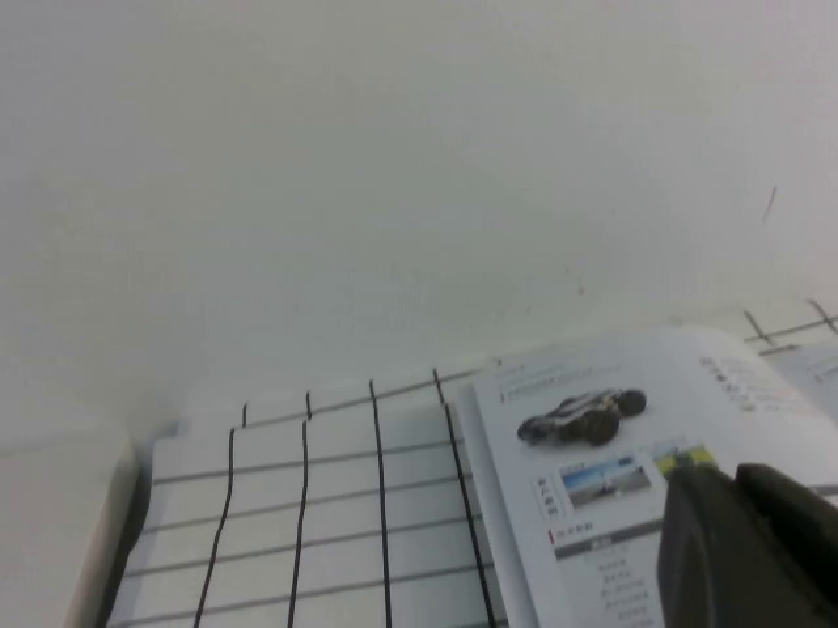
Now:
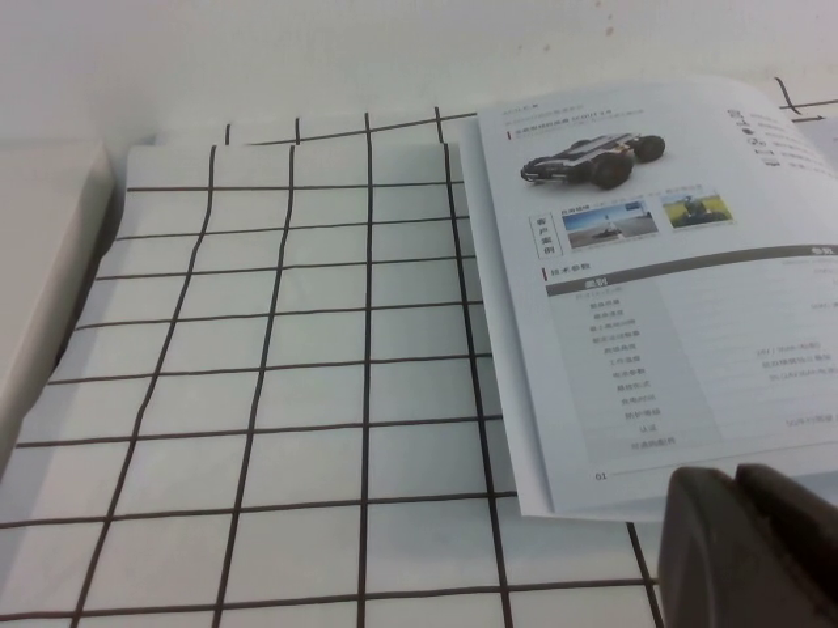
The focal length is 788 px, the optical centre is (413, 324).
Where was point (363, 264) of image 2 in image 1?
[378, 535]
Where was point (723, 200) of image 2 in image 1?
[708, 450]
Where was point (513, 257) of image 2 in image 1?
[520, 520]
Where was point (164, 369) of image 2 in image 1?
out of view
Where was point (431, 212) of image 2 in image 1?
[439, 474]
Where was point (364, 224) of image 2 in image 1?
[377, 492]
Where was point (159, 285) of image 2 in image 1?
[183, 577]
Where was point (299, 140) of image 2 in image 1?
[310, 414]
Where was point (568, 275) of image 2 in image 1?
[574, 536]
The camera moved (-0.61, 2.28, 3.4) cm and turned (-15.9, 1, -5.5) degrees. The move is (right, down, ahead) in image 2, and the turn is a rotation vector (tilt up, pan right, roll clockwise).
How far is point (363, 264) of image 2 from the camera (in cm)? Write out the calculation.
Match in image 1: (378, 535)
Lens distortion: small
With the camera's turn undone = (378, 535) rotated by (15.9, -1, 5.5) degrees = (356, 307)
Parallax in y = 307 − 264 = 43 px
Pixels from centre = 307 − 324 = -17 px
Depth = (focal length × move down − pixels from centre × move ahead) ÷ parallax = (788 × 2.28 − (-17) × 3.4) ÷ 43 = (1796.64 − (-57.8)) ÷ 43 = 1854.44 ÷ 43 = 43.1 cm
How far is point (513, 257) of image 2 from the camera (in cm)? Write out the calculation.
Match in image 1: (520, 520)
Lens distortion: small
With the camera's turn undone = (520, 520) rotated by (15.9, -1, 5.5) degrees = (495, 306)
Parallax in y = 306 − 257 = 49 px
Pixels from centre = 306 − 324 = -18 px
Depth = (focal length × move down − pixels from centre × move ahead) ÷ parallax = (788 × 2.28 − (-18) × 3.4) ÷ 49 = (1796.64 − (-61.2)) ÷ 49 = 1857.84 ÷ 49 = 37.9 cm
